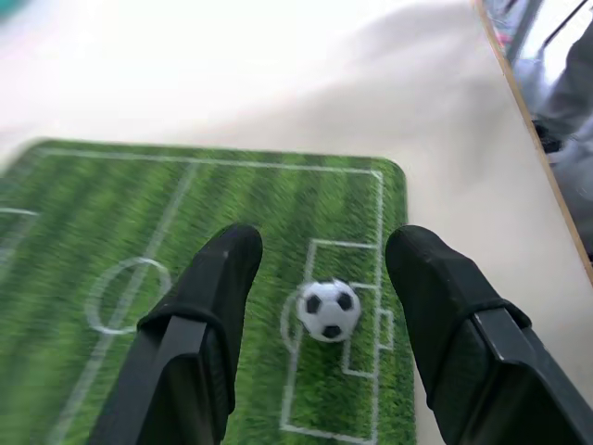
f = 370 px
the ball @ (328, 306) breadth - 2.5cm.
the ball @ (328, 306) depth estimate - 13.6cm.
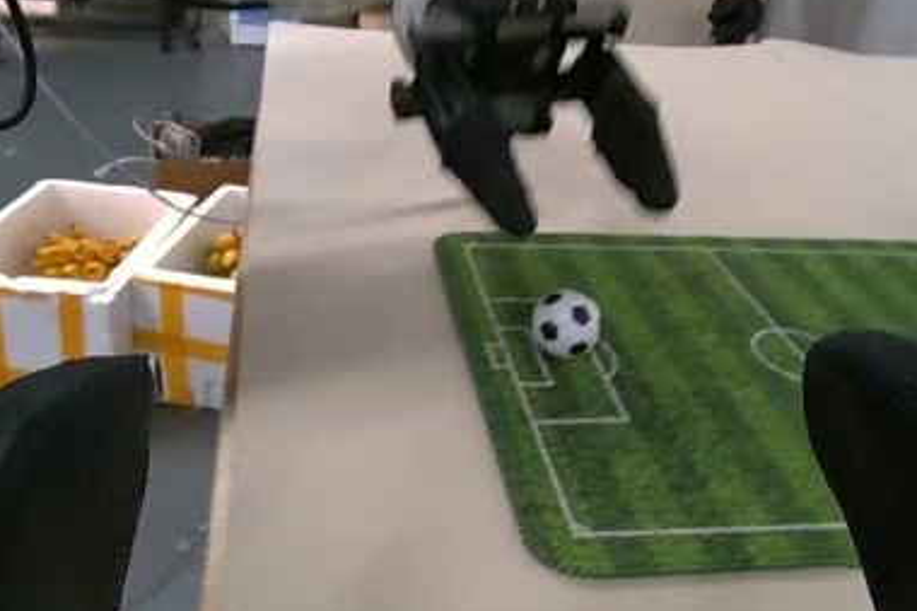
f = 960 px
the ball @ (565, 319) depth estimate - 31.4cm.
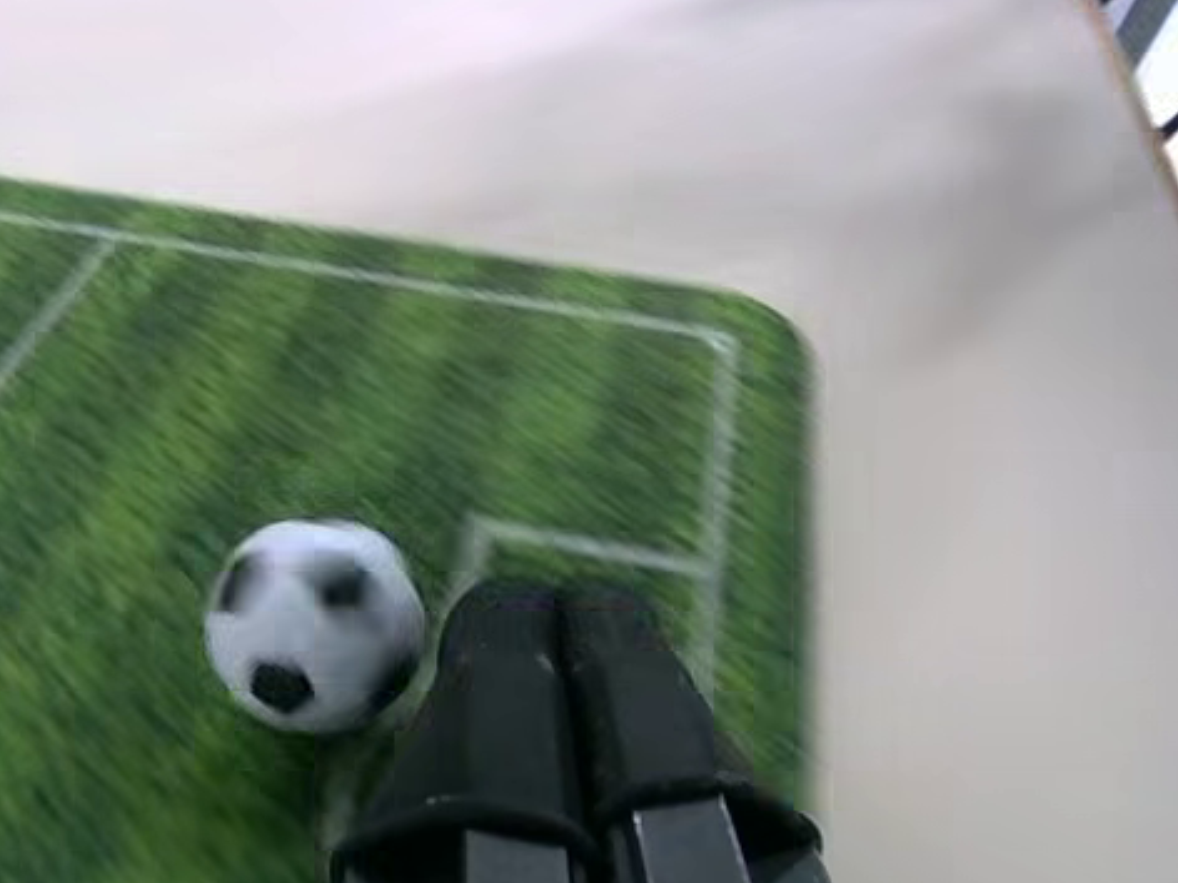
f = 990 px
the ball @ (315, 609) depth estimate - 9.6cm.
